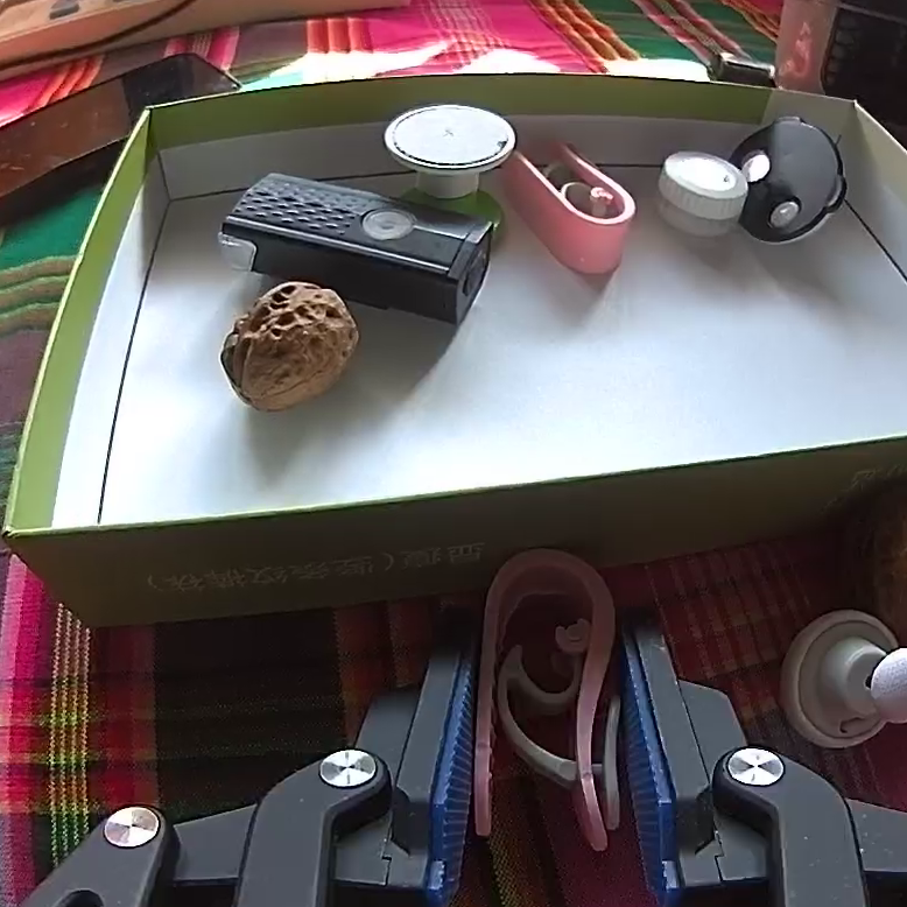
Prompt: Suppose the pink ear hook were placed in the white cap located at (x=700, y=187)'s spot. Would it appear smaller in the camera image than it does now?
Response: yes

Prompt: If this image were mirrored top-to-bottom, would the white knob then be to the right or left of the pink ear hook?
Response: right

Prompt: Trimming the picture from its left side, which would disappear sooner: the pink ear hook or the dark phone?
Response: the dark phone

Prompt: Dragging the mouse pointer from the white knob to the dark phone in this image, which way would it move, right or left?
Response: left

Prompt: If a gripper meant to grasp the leftmost of the white cap located at (x=700, y=187) or the walnut in the image slipped onto the other one, which did it end up grasping?
Response: the white cap

Prompt: Which way should the wrist camera pan, right or left, to bring the walnut to the middle of the image?
Response: left

